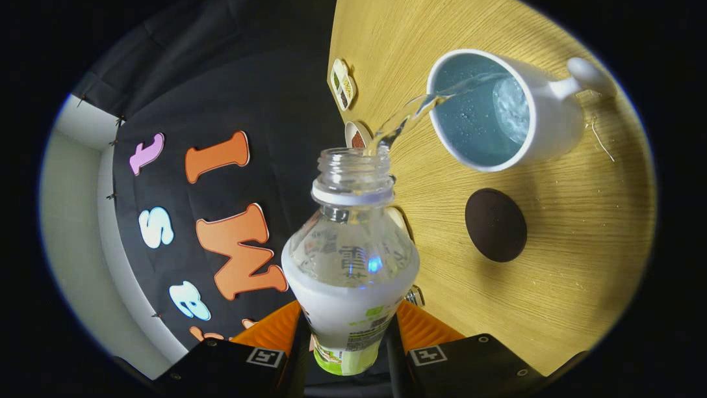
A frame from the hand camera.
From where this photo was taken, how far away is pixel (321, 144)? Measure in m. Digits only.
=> 0.774
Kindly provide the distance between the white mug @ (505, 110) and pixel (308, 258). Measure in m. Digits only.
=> 0.240
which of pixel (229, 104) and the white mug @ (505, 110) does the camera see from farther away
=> pixel (229, 104)
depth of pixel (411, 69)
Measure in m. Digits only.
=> 0.308
